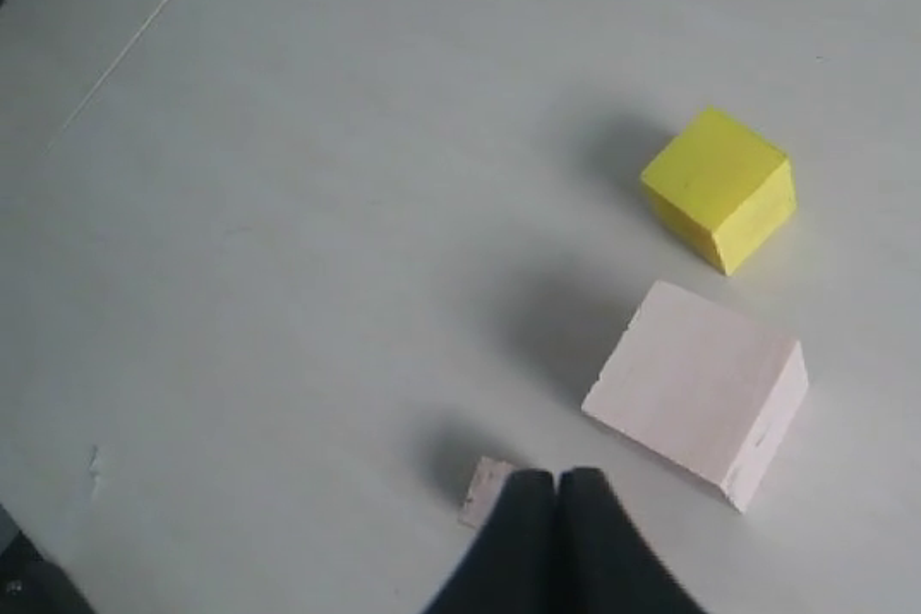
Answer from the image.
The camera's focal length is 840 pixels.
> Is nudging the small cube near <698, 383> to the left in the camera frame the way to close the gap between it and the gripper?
yes
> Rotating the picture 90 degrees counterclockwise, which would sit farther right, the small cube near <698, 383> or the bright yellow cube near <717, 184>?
the small cube
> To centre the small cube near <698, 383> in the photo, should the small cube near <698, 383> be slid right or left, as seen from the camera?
left
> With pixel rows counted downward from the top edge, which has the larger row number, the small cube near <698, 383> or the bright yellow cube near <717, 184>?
the small cube
